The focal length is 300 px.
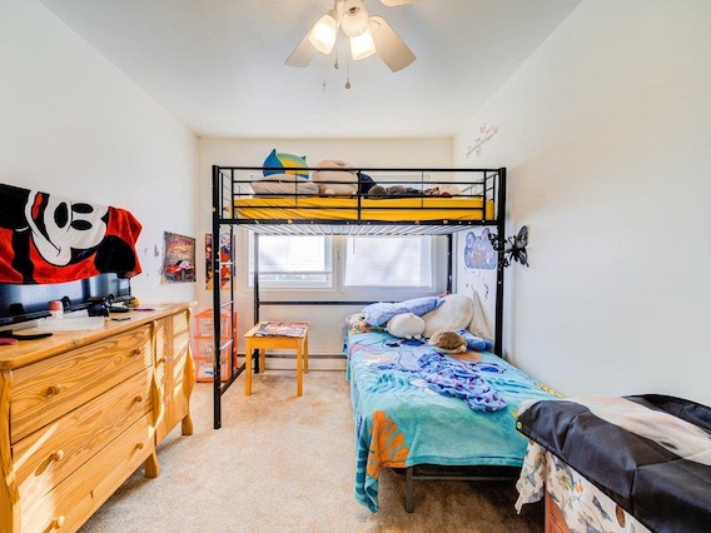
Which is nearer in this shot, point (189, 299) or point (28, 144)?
point (28, 144)

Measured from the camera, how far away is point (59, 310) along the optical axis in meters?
1.52

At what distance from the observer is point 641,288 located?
1.44 m

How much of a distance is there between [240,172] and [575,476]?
381cm

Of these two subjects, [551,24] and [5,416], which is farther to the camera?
[551,24]

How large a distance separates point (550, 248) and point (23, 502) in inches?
113

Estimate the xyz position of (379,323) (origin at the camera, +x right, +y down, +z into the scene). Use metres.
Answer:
(0.24, 0.60, 3.19)

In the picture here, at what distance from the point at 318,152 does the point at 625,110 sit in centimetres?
282

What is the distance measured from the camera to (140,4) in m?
1.64

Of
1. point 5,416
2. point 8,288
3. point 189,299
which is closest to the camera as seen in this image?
point 5,416

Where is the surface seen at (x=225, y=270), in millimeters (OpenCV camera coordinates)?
(-1584, 54, 3558)

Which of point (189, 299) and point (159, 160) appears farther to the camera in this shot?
point (189, 299)

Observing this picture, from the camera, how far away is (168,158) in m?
2.94

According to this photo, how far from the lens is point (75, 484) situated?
4.15 feet

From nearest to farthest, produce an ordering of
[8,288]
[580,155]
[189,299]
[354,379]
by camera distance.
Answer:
[8,288] < [580,155] < [354,379] < [189,299]

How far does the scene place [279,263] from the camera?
3.81m

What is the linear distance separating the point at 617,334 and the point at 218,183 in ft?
8.87

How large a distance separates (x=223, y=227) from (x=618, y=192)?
354 cm

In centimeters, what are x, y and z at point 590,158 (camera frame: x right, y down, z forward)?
(126, -59, 171)

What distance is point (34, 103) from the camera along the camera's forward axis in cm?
158

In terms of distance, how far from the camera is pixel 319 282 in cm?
384

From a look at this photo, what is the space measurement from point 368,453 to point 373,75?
2.58m

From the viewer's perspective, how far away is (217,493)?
5.63 ft
